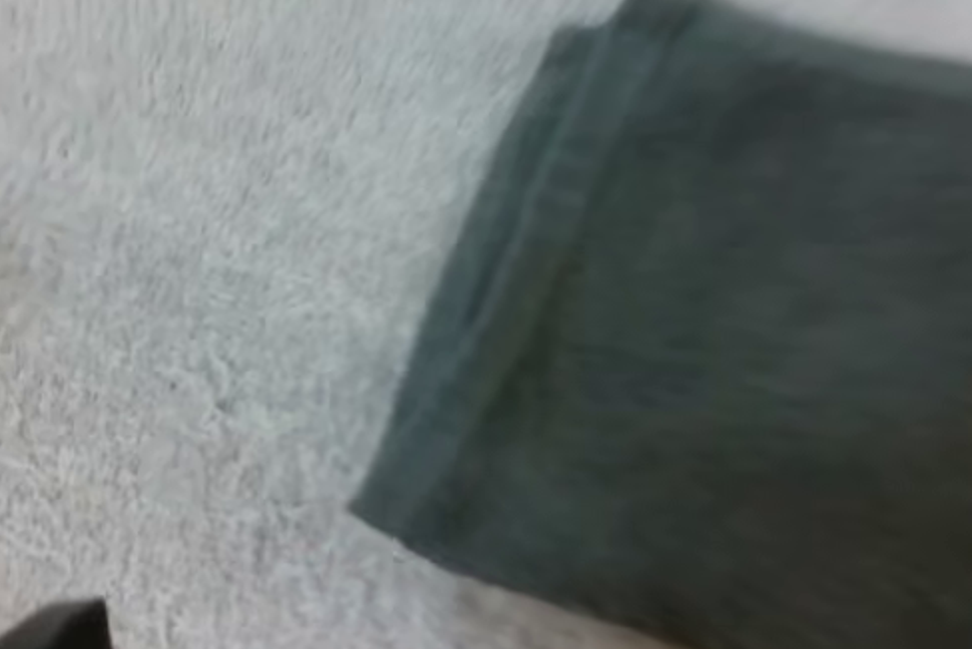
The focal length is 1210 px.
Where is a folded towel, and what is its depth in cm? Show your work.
Location: (755, 440)
Endpoints: (651, 634), (876, 51)
Size in the image = √((876 - 651)² + (634 - 51)²) = 625 px
Actual size ≈ 14.5 cm
Distance from the camera = focal length × actual size / size in the image = 1210 × 14.5 / 625 = 28.1 cm
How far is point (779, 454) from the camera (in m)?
0.278
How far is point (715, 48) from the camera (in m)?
0.295
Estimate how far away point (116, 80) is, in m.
0.339
